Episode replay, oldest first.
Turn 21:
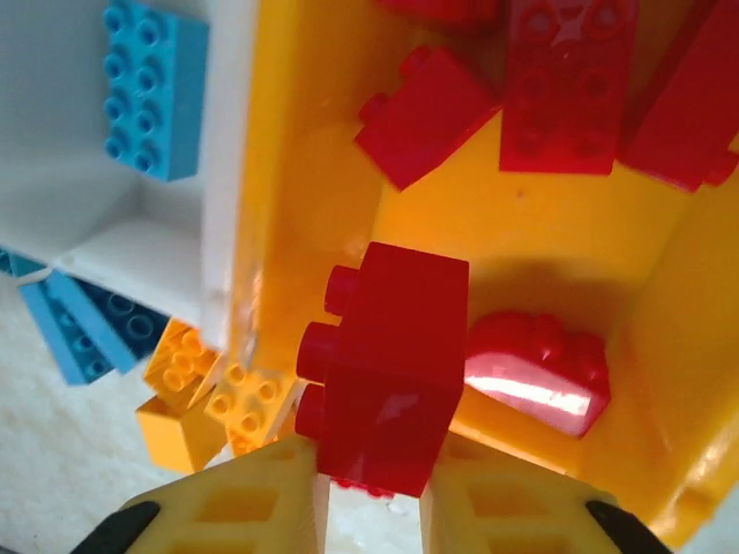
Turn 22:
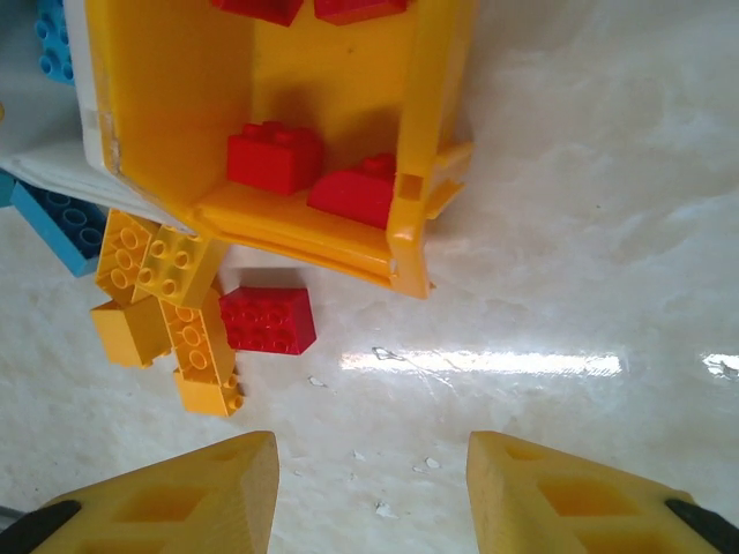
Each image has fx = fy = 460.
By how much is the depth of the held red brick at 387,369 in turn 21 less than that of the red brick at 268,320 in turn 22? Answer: 17.6 cm
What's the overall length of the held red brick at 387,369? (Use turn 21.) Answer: about 4.4 cm
